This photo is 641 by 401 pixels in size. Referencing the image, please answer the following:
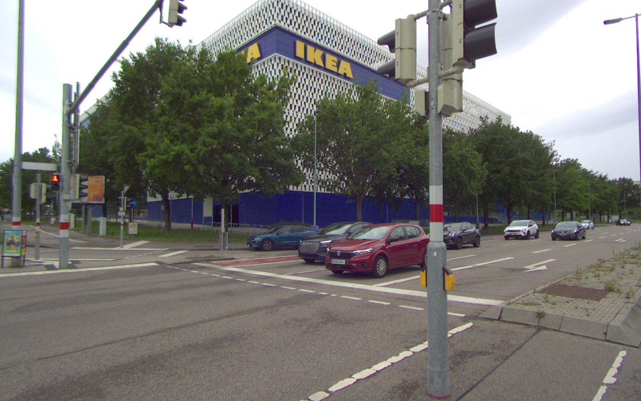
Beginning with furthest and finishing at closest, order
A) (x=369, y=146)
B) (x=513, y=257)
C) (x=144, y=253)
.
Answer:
(x=369, y=146) > (x=144, y=253) > (x=513, y=257)

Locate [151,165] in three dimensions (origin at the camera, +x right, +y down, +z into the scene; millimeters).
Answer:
(-12427, -2458, 26682)

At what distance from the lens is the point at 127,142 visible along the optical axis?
106ft

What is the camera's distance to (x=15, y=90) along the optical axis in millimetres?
12697

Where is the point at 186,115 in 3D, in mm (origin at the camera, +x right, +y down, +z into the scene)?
(-10429, -6330, 28333)

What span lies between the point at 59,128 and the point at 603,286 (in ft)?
52.1

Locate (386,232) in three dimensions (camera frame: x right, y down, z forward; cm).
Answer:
(192, 88, 1075)

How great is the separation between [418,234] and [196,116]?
21.7 m

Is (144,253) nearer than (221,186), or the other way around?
(144,253)

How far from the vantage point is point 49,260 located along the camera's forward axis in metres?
13.7

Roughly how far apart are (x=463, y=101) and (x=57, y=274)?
1197cm

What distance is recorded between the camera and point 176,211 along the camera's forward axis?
211 ft

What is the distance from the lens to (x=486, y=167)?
5303 cm

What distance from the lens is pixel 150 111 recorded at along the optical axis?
35.5 meters

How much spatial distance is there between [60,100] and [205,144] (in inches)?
485

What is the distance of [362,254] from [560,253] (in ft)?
35.7

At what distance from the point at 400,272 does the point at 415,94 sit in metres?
8.29

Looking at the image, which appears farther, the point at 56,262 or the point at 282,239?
the point at 282,239

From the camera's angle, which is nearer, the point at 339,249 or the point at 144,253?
the point at 339,249

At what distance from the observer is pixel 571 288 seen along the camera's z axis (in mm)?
6864

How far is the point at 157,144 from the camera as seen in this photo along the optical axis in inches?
1103

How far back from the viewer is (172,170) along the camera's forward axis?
2848 centimetres

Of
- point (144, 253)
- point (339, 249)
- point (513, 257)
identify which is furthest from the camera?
point (144, 253)
